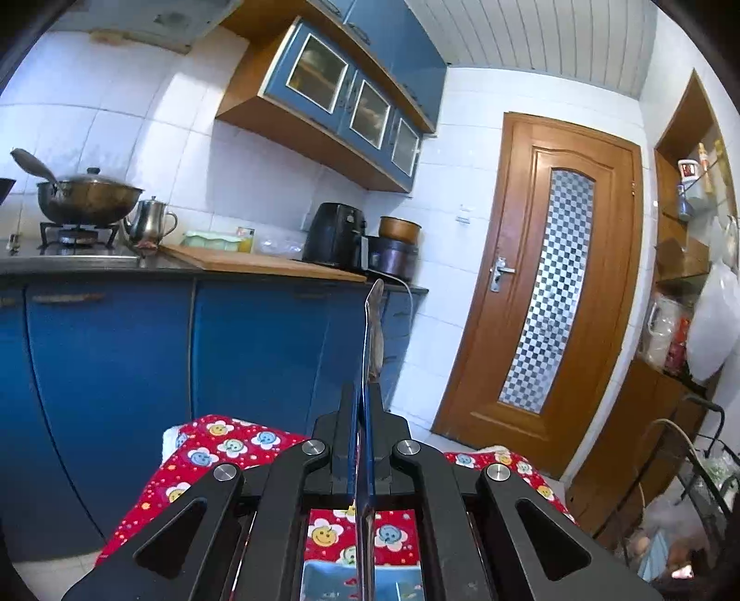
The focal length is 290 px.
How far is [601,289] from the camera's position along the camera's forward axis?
41.07 inches

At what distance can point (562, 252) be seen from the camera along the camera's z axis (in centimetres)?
114.5

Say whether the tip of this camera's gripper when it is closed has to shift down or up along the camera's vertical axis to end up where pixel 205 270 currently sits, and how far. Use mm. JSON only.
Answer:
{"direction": "up", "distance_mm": 129}

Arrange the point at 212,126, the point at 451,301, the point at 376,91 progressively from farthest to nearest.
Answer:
the point at 451,301 > the point at 376,91 > the point at 212,126

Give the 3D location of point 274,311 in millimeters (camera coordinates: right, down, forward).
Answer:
(-231, -13, 725)

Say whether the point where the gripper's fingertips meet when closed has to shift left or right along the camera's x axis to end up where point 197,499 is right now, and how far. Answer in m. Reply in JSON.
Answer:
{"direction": "left", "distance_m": 0.043}

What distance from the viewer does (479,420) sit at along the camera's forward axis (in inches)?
54.98

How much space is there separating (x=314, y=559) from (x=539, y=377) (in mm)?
1407

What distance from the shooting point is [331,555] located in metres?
0.211

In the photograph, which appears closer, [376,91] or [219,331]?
[219,331]

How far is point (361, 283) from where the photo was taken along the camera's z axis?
1004 millimetres

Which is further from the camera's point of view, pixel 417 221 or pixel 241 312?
pixel 417 221

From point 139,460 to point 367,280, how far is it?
37.15 inches

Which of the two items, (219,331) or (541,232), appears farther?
(541,232)

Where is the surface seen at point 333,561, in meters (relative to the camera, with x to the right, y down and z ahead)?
(-0.030, 0.242, 0.205)

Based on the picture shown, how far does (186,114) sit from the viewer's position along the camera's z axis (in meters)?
0.682

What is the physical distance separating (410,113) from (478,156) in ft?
1.482

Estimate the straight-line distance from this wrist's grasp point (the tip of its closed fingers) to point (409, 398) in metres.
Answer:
1.594

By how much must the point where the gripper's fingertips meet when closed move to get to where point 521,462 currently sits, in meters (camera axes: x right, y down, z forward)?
(0.293, 0.235, 0.290)

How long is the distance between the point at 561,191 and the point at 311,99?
4.109 ft

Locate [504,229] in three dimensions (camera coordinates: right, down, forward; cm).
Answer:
(72.3, -44.4, 128.8)

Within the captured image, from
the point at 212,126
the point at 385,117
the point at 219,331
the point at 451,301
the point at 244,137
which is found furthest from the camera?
the point at 451,301

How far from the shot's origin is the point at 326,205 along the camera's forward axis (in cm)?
116.6

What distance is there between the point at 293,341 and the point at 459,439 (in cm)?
116.3

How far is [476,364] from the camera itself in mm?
1405

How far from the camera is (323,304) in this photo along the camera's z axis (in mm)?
887

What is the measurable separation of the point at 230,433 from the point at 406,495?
1.248 ft
